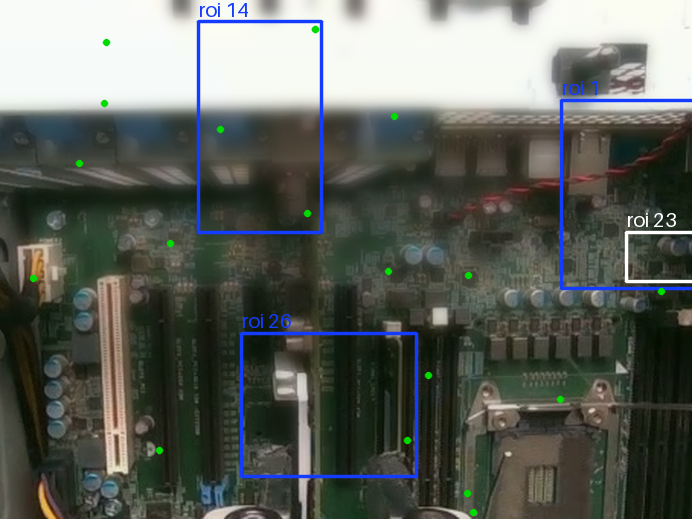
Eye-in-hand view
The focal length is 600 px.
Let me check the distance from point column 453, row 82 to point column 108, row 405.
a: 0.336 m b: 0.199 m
b
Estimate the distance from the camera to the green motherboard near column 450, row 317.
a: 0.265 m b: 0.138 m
a
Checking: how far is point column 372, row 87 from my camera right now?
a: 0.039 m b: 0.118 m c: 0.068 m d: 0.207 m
b
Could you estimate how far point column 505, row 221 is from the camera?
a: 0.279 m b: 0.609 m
a
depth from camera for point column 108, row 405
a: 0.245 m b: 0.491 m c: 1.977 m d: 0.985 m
a
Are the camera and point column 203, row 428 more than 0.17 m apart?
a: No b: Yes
b
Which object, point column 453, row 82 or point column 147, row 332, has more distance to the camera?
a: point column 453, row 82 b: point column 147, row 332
b
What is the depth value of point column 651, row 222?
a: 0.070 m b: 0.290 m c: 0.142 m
b
